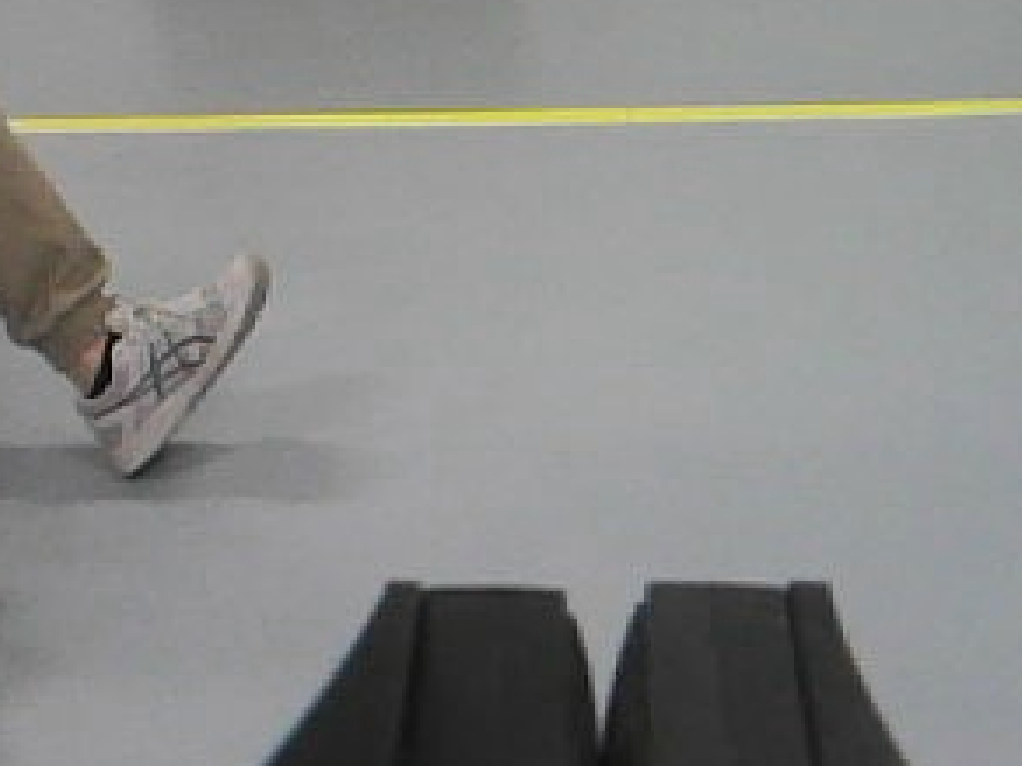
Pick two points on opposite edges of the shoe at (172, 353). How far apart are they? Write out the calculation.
Actual span ≈ 12.5 cm
Endpoints: (112, 308), (212, 383)
Span in pixels = √((212 - 112)² + (383 - 308)²) = 125 px
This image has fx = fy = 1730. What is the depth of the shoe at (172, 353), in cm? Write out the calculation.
Distance = focal length · actual span / span in pixels = 1730 · 12.5 / 125 = 173.0 cm
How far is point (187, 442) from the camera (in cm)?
184.8
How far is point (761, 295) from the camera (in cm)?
206.0
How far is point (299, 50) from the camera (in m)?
2.910
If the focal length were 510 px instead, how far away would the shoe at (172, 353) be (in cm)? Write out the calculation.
Distance = focal length · actual span / span in pixels = 510 · 12.5 / 125 = 51.0 cm
